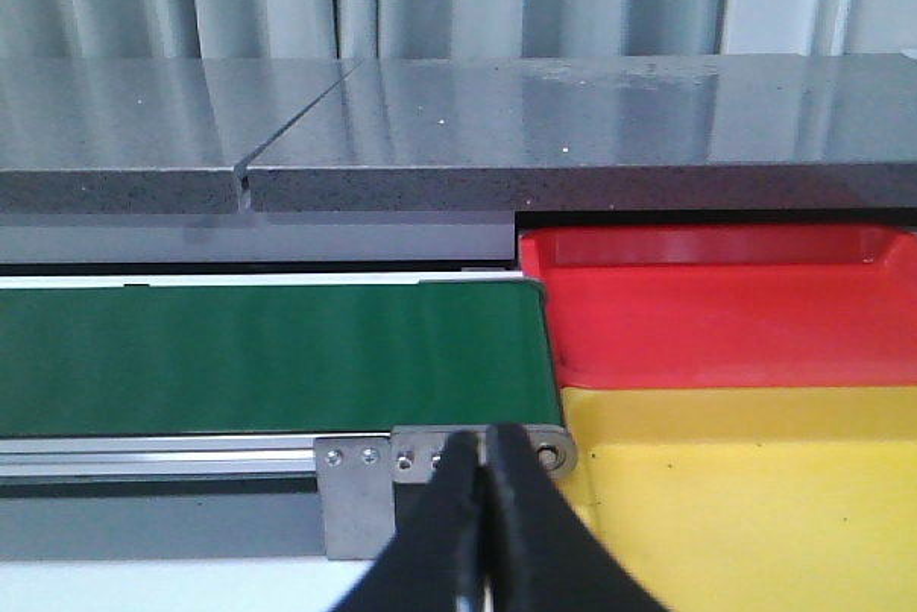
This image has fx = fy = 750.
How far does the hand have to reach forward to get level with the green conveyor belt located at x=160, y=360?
~245 mm
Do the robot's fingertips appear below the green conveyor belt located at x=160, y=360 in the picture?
yes
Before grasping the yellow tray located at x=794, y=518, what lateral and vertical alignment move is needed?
148 mm right, 166 mm down
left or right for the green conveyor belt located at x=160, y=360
left
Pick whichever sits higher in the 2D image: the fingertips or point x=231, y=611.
the fingertips
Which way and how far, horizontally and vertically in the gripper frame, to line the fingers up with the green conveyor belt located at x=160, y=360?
168 mm left, 101 mm down
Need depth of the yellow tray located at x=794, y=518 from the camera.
~367 mm
